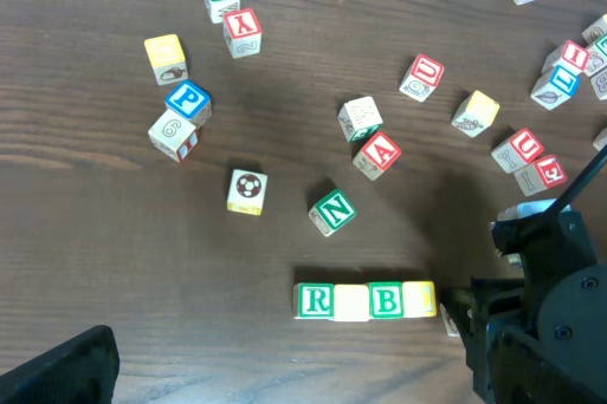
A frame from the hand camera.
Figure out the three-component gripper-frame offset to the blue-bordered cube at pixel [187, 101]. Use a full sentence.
Seen from the gripper's frame, the fingertips reach the blue-bordered cube at pixel [187, 101] by moving 9.9 centimeters left, 1.2 centimeters up and 27.8 centimeters forward.

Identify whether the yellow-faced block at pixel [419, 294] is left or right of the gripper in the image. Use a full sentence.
In the photo, the yellow-faced block at pixel [419, 294] is found to the right of the gripper.

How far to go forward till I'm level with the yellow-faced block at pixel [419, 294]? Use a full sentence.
The yellow-faced block at pixel [419, 294] lies ahead of the gripper tips, along the gripper axis, by 19.6 centimeters.

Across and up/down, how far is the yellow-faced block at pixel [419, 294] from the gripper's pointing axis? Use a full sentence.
In the end effector's frame, pointing the fingers straight at the yellow-faced block at pixel [419, 294] calls for a shift of 10.4 centimeters right and 13.7 centimeters down.

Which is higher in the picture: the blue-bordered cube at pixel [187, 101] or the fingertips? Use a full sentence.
In the picture, the blue-bordered cube at pixel [187, 101] appears higher than the fingertips.

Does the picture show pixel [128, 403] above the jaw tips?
No.

